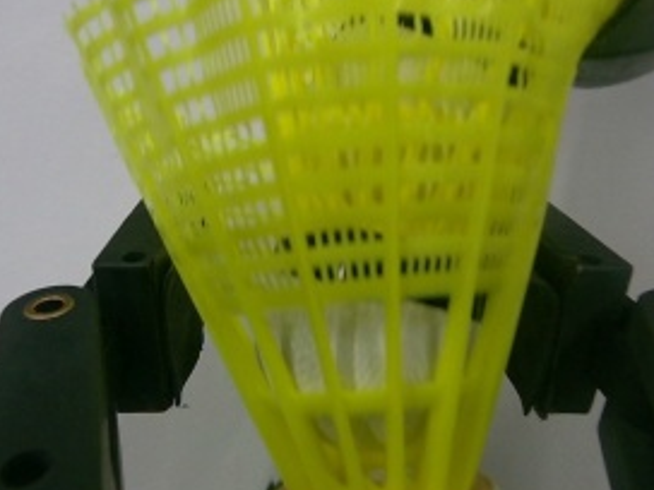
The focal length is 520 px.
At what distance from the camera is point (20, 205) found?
18.0 cm

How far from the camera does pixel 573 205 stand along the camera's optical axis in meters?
0.166

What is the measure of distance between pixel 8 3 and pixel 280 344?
0.986 feet

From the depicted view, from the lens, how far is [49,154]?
0.640 ft

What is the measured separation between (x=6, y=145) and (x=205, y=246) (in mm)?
181

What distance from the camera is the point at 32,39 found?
24.7cm

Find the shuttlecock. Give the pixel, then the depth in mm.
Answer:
(357,188), 59 mm

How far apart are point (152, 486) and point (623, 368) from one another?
0.104 m

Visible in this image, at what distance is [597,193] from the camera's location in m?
0.169

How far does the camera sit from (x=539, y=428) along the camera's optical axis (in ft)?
0.415

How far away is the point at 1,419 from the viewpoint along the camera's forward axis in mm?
54

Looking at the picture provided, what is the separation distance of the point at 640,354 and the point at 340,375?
4.1 cm

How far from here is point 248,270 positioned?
0.205 ft

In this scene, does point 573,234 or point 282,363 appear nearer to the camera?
point 282,363

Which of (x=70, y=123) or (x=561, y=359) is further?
(x=70, y=123)

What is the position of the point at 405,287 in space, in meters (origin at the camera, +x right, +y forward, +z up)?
(0.009, 0.062, -0.005)

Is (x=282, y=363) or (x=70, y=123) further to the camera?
(x=70, y=123)

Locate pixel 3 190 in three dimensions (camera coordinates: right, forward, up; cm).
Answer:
(-11.9, 18.5, 2.0)
